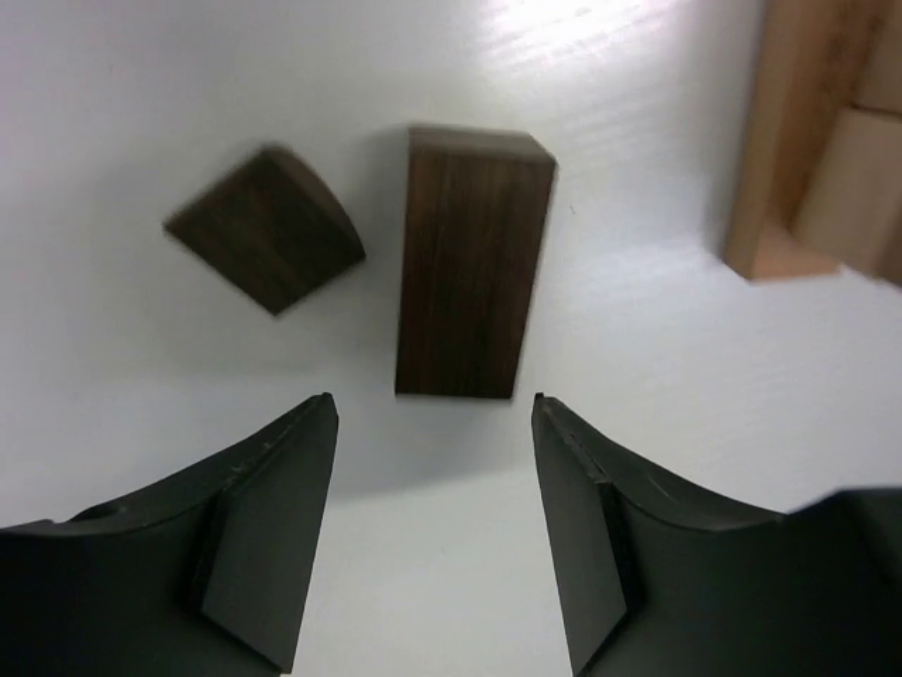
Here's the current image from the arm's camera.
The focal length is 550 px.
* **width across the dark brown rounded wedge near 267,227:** 0.03 m
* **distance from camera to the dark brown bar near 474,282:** 0.12 m
